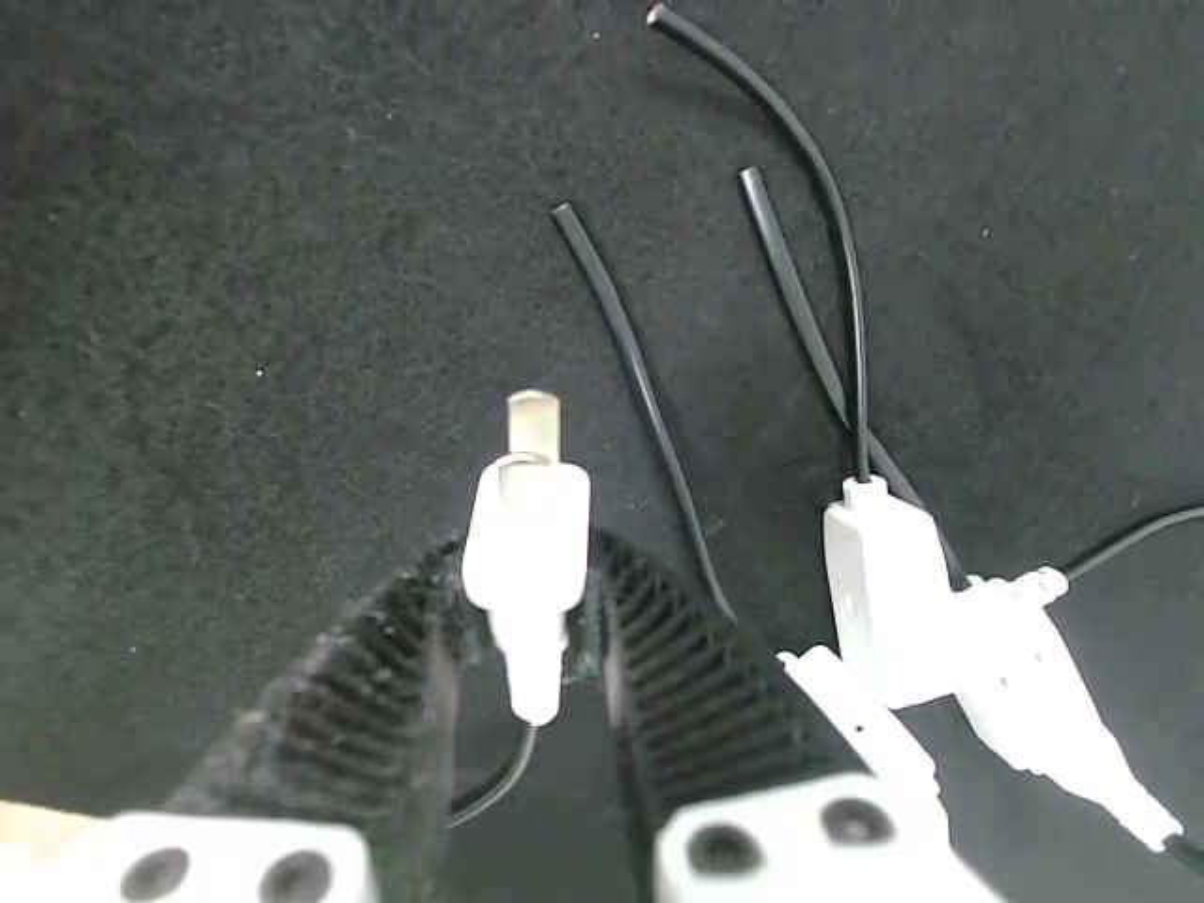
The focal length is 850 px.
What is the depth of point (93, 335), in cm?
17.9
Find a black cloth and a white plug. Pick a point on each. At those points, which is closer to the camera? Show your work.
Black cloth: pixel (286, 268), depth: about 18.3 cm
White plug: pixel (529, 531), depth: about 12.0 cm
Depths: 12.0 < 18.3
Closer to the camera: white plug
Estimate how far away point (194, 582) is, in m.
0.197
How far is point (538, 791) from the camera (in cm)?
23.2
